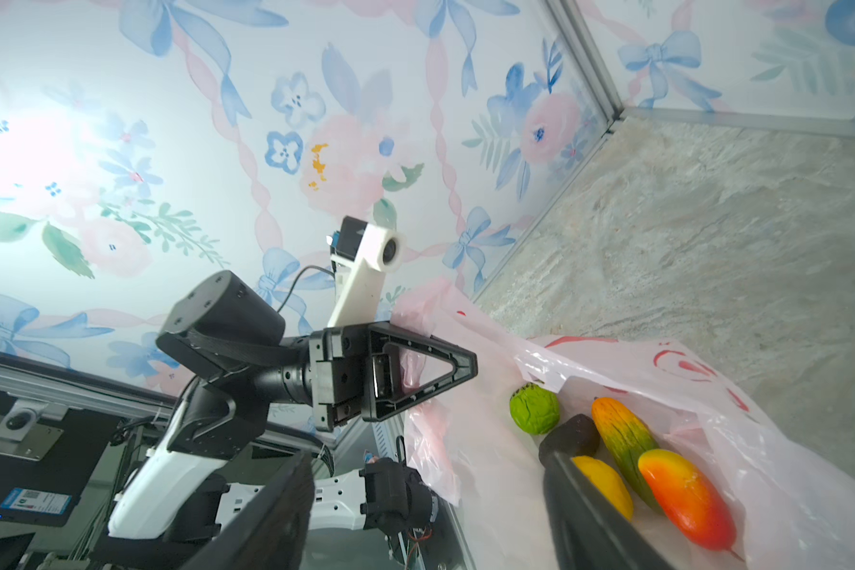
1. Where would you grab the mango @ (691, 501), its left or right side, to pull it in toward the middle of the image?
left
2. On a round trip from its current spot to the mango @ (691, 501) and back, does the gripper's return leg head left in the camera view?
yes
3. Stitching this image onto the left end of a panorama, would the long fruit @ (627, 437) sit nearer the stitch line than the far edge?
yes
